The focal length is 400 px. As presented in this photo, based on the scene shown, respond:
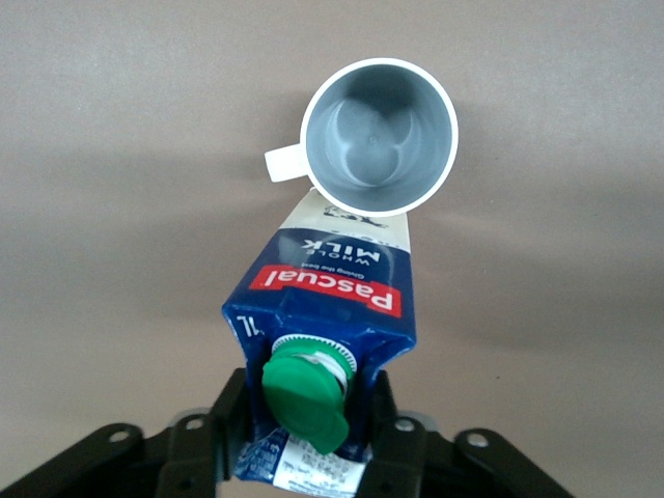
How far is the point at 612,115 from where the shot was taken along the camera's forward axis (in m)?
0.286

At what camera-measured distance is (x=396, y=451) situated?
0.333 ft

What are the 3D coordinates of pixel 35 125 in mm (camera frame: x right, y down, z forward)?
(-237, -102, 315)

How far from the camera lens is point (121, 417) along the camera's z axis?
0.392m

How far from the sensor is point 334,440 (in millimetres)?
135

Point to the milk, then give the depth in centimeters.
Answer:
(327, 285), 15.5 centimeters

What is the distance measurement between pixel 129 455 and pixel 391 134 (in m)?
0.261

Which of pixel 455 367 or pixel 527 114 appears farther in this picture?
pixel 455 367

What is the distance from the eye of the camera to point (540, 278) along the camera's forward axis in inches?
12.73

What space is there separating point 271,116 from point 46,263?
239 mm

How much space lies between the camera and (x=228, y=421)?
0.124 metres

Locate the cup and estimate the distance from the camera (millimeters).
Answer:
[378, 136], 301 millimeters

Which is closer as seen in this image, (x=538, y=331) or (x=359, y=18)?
(x=359, y=18)

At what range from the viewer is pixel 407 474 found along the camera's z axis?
0.289 feet

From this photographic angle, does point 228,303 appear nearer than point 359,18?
Yes

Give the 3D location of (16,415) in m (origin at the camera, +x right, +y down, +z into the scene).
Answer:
(-0.320, 0.162, 0.400)

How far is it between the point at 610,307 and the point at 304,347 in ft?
0.999

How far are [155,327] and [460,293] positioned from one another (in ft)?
0.882

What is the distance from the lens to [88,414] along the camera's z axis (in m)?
0.394
